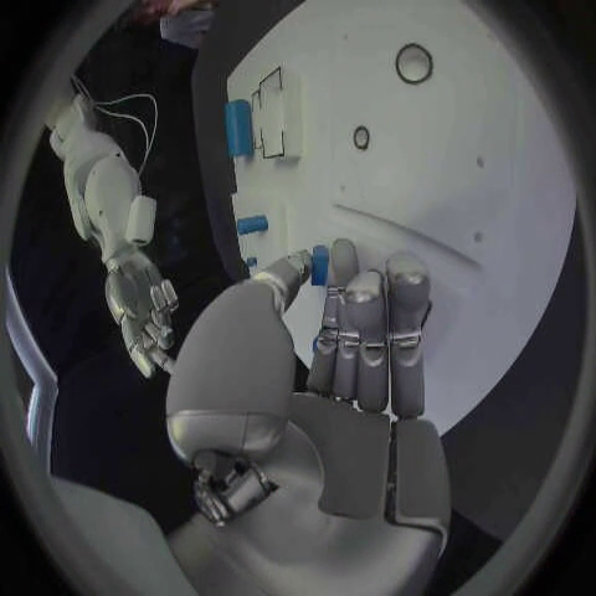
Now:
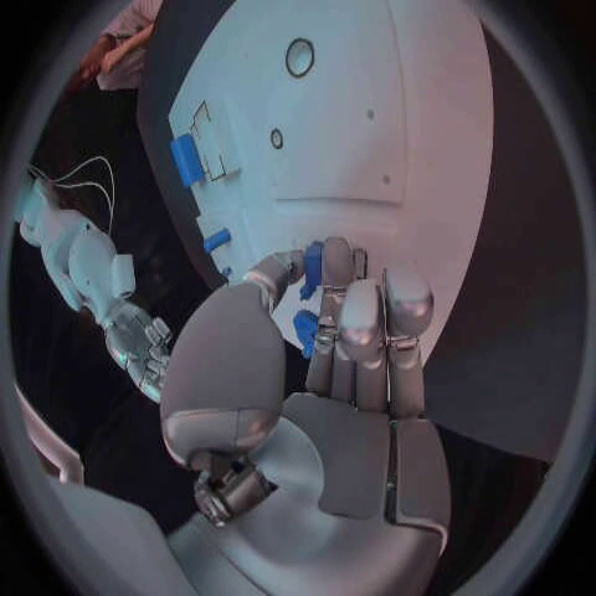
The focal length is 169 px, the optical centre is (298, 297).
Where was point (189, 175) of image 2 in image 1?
[237, 145]
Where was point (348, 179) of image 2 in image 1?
[436, 217]
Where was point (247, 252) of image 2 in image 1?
[281, 249]
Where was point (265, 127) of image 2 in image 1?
[350, 120]
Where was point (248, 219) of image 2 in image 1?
[295, 215]
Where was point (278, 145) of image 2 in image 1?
[361, 146]
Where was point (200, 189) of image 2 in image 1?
[244, 164]
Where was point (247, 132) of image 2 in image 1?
[322, 118]
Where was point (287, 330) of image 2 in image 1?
[302, 346]
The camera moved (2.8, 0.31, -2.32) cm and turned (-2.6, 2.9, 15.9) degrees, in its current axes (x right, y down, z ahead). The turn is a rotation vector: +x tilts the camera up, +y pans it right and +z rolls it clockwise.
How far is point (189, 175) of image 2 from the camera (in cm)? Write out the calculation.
Same point in image 1: (237, 145)
Lens distortion: too large to triangulate
Estimated depth ≈ 18.2 cm
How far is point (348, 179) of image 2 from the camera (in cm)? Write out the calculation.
Same point in image 1: (436, 217)
Lens distortion: too large to triangulate
Estimated depth ≈ 9.5 cm
